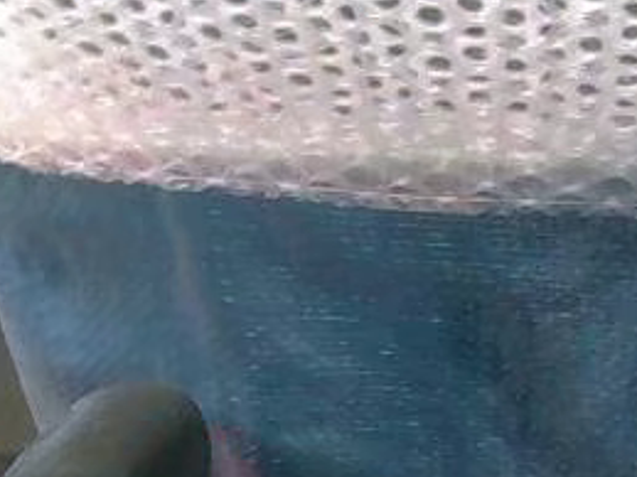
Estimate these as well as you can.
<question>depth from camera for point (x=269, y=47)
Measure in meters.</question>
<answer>around 0.192 meters</answer>
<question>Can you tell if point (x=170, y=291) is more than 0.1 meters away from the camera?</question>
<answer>yes</answer>
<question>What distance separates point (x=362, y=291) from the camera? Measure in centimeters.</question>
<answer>around 23.2 centimeters</answer>
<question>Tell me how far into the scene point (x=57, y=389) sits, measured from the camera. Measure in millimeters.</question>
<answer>around 307 millimeters</answer>
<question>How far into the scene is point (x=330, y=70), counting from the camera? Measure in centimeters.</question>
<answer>around 19.2 centimeters</answer>
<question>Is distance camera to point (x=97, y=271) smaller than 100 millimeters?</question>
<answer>no</answer>
